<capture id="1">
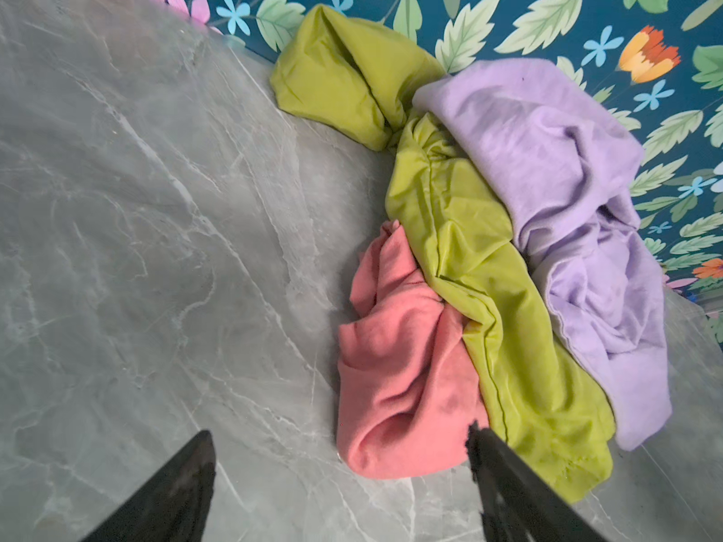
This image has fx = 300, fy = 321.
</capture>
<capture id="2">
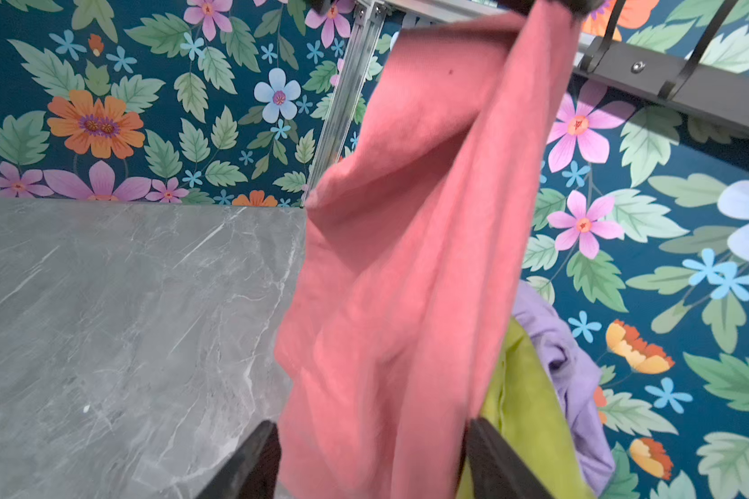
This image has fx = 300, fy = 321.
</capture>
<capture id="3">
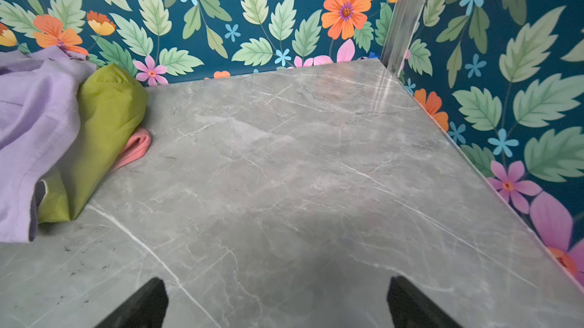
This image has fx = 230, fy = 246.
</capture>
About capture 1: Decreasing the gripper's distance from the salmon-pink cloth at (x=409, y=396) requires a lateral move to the right.
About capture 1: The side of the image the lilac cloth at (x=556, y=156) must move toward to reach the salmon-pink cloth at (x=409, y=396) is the left.
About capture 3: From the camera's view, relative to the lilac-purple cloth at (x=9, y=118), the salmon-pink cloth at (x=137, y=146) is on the right.
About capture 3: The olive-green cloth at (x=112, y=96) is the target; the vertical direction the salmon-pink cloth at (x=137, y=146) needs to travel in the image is up.
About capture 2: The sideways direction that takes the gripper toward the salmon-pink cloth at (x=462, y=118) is right.
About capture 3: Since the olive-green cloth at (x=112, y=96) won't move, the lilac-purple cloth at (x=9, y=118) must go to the right in the image to meet it.
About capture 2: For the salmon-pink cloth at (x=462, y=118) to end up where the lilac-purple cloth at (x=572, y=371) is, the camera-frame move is 12.5 cm to the right, 13.1 cm down and 12.7 cm forward.
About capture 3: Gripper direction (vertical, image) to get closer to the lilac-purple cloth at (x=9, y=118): up.
